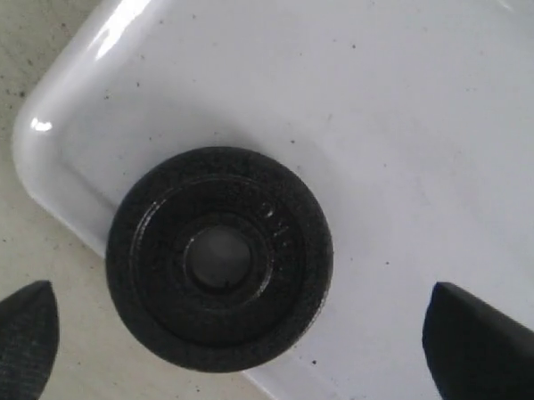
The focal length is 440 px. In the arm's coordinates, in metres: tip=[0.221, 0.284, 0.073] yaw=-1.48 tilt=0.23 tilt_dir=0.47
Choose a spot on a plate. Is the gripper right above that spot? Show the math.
Plate: pixel (218, 258)
Where the gripper would land: (256, 252)
Offset right in the image ≈ -0.017 m
Offset up in the image ≈ -0.007 m
Image right, in the arm's axes = (cos(yaw), sin(yaw)) = (cos(-1.48), sin(-1.48)) = (0.091, -0.996)
Image up, in the arm's axes = (-sin(yaw), cos(yaw)) = (0.996, 0.091)
Move = offset right * image right + offset up * image up = -0.017 * (0.091, -0.996) + (-0.007) * (0.996, 0.091) = (-0.009, 0.016) m
Target = tip + move = (0.221, 0.284) + (-0.009, 0.016) = (0.212, 0.300) m
Length of the move = sqrt((-0.009)^2 + 0.016^2) = 0.018 m
Lined up (within 0.02 m)? 0.018 < 0.02, so yes
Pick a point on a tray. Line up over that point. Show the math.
Tray: pixel (392, 116)
Where the gripper would land: (256, 252)
Offset right in the image ≈ 0.055 m
Offset up in the image ≈ 0.057 m
Image right, in the arm's axes = (cos(yaw), sin(yaw)) = (cos(-1.48), sin(-1.48)) = (0.091, -0.996)
Image up, in the arm's axes = (-sin(yaw), cos(yaw)) = (0.996, 0.091)
Move = offset right * image right + offset up * image up = 0.055 * (0.091, -0.996) + 0.057 * (0.996, 0.091) = (0.062, -0.050) m
Target = tip + move = (0.221, 0.284) + (0.062, -0.050) = (0.283, 0.234) m
Length of the move = sqrt(0.062^2 + (-0.050)^2) = 0.080 m
Already lined up (within 0.02 m)? 0.080 >= 0.02, so no
